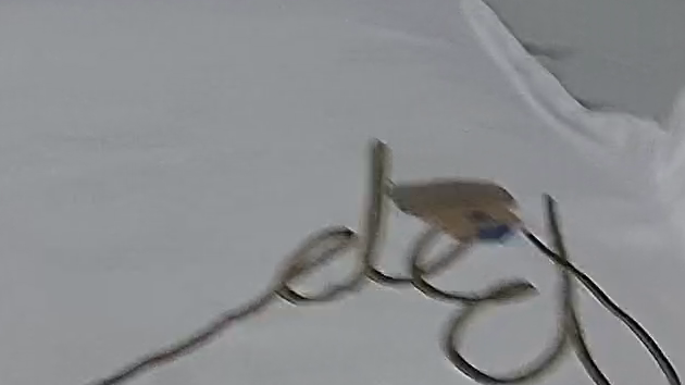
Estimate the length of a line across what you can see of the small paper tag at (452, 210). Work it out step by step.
Real size ≈ 4.6 cm
Endpoints: (400, 210), (520, 210)
Apparent size = 520 − 400 = 120 px
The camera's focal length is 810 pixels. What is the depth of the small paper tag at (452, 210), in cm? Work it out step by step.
Distance from the camera = focal length × real size ÷ apparent size = 810 × 4.6 ÷ 120 = 31.0 cm
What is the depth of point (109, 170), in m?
0.320
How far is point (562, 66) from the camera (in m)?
0.422
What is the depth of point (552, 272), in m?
0.271
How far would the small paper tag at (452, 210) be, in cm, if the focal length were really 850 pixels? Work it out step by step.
Distance from the camera = focal length × real size ÷ apparent size = 850 × 4.6 ÷ 120 = 32.6 cm
